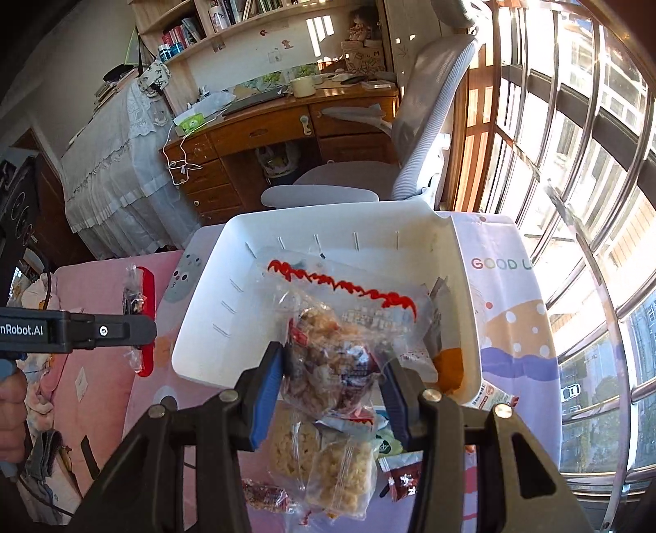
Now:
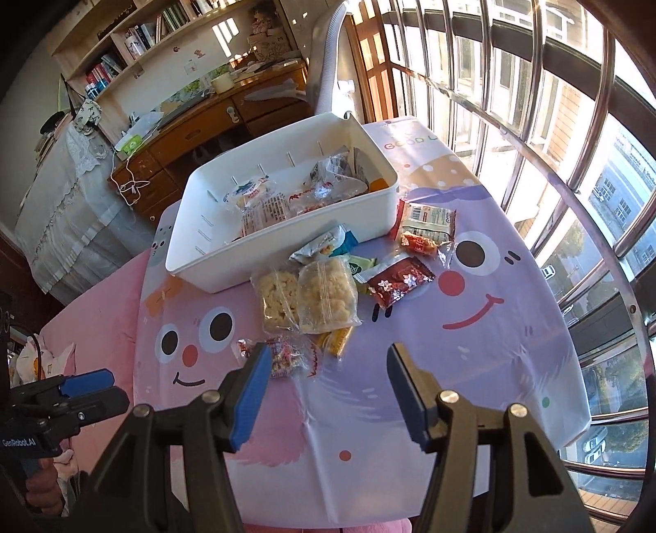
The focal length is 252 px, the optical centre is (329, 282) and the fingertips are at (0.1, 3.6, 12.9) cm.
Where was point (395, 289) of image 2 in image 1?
[414, 485]
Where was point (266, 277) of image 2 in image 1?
[286, 413]
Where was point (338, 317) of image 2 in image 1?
[346, 507]
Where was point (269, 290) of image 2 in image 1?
[285, 436]
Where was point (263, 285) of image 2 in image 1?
[279, 426]
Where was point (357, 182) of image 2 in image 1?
[426, 322]
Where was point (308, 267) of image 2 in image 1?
[334, 443]
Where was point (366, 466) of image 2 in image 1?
out of view
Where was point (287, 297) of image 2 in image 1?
[301, 454]
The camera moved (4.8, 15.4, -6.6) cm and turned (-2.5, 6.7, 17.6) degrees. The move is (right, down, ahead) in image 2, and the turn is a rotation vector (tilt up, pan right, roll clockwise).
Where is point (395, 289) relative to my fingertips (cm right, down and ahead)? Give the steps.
Same point in image 1: (414, 485)
Lens distortion: too large to triangulate
Depth: about 26.3 cm
Right of the camera: about 7.2 cm
Down from the camera: about 0.7 cm
From the fingertips = (right, down, depth) - fingertips = (7.2, 0.7, 26.3) - (0.1, 3.6, 12.9) = (7.1, -2.9, 13.4) cm
Between the fingers? no
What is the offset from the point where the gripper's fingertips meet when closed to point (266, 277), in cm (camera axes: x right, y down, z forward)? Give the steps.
Same point in image 1: (286, 413)
Lens distortion: too large to triangulate
Depth: about 30.6 cm
Right of the camera: about -7.8 cm
Down from the camera: about -0.6 cm
From the fingertips = (right, down, depth) - fingertips = (-7.8, -0.6, 30.6) - (0.1, 3.6, 12.9) = (-7.9, -4.2, 17.7) cm
Between the fingers? no
